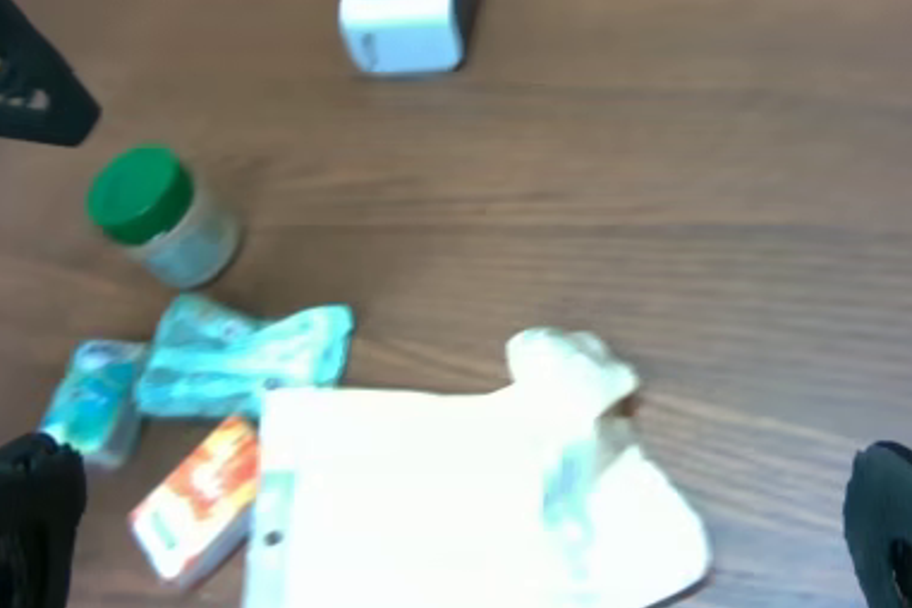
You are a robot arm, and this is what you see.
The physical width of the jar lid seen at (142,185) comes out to 6.2 cm.
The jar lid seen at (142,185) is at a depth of 48.8 cm.
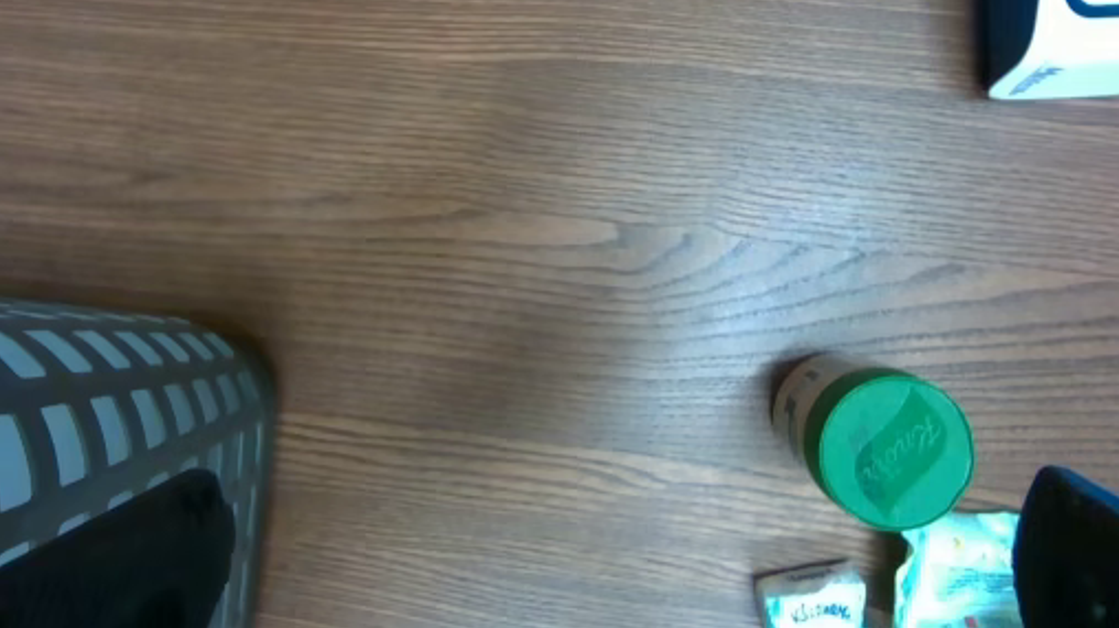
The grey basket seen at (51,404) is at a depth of 20.1 cm.
